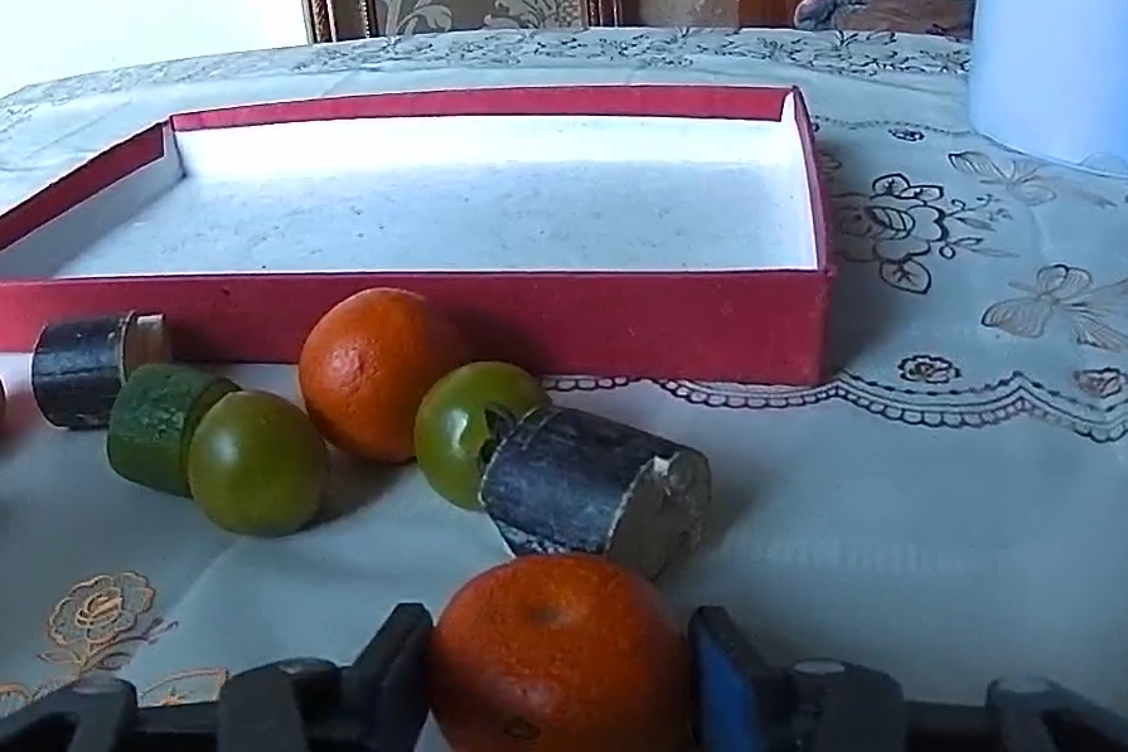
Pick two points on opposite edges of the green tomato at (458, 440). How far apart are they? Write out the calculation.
Physical span ~ 3.2 cm
Opposite edges: (429, 483), (509, 366)
Span in pixels = sqrt((509 - 429)**2 + (483 - 366)**2) = 142 px
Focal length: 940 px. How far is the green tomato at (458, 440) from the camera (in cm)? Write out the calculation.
Distance = focal length * physical span / span in pixels = 940 * 3.2 / 142 = 21.2 cm
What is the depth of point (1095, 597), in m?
0.17
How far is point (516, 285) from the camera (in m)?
0.25
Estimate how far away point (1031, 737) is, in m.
0.07
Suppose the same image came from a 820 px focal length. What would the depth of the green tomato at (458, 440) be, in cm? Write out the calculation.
Distance = focal length * physical span / span in pixels = 820 * 3.2 / 142 = 18.5 cm
